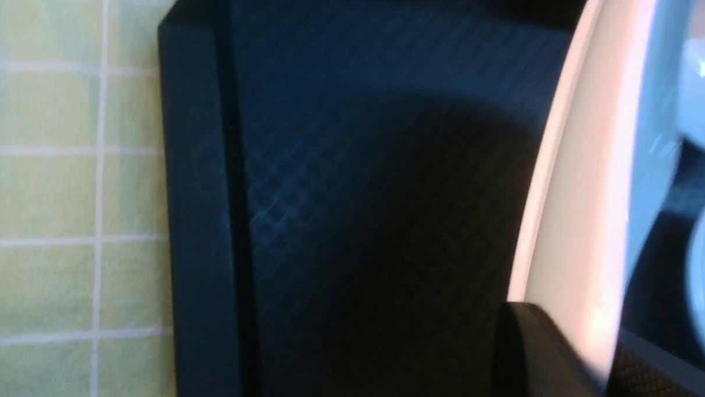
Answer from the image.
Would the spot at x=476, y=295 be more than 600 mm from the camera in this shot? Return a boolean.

False

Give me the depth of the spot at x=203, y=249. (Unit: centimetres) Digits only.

21.9

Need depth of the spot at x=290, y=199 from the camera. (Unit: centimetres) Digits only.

25.0

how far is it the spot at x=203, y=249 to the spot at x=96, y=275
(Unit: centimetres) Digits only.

5.2

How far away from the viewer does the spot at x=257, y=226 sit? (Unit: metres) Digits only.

0.242

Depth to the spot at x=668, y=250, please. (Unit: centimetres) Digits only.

31.9

